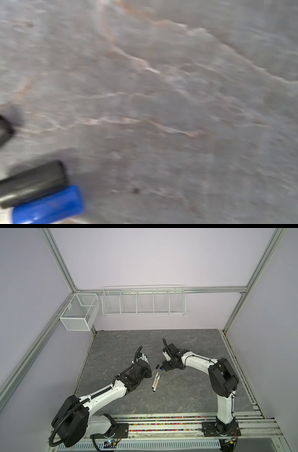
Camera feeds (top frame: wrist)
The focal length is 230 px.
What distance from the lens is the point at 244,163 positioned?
0.397 ft

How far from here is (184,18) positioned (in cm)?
11.8

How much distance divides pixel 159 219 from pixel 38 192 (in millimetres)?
61

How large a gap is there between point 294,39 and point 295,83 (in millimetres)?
18

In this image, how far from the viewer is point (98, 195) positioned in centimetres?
11.1

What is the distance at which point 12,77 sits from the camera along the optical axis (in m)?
0.106

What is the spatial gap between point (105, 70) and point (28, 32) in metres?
0.042

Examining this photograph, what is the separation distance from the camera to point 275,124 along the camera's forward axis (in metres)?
0.123

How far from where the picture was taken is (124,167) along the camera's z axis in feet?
0.372

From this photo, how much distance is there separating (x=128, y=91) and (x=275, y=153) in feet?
0.236

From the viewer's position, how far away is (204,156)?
0.389 feet

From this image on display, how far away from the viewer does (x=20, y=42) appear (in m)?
0.107

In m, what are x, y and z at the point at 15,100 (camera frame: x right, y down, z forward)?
(-0.067, -0.006, 0.106)

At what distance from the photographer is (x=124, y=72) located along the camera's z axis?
0.114 metres

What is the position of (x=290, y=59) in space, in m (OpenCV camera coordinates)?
(0.059, -0.020, 0.124)

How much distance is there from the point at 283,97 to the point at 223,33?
38 millimetres

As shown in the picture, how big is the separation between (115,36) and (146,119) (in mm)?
39

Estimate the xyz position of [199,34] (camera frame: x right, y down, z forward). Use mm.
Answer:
(20, -32, 119)
